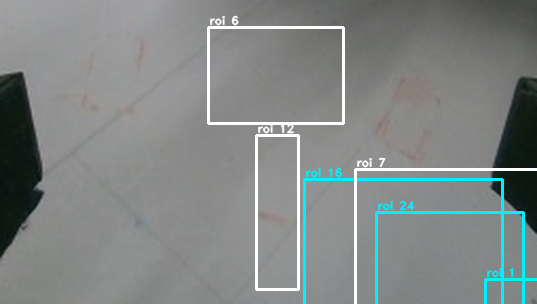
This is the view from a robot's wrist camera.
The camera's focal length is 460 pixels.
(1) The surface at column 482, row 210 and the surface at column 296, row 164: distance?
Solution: 9.6 centimeters
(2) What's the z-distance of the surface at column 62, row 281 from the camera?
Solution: 17.3 centimeters
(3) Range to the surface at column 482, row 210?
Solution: 23.3 centimeters
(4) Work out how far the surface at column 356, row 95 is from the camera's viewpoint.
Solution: 24.2 centimeters
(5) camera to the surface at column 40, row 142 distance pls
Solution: 19.1 centimeters
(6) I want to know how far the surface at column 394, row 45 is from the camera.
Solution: 26.3 centimeters
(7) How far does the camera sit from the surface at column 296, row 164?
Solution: 21.8 centimeters
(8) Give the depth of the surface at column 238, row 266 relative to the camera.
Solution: 19.2 centimeters
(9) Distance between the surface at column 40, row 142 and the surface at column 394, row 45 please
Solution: 19.2 centimeters
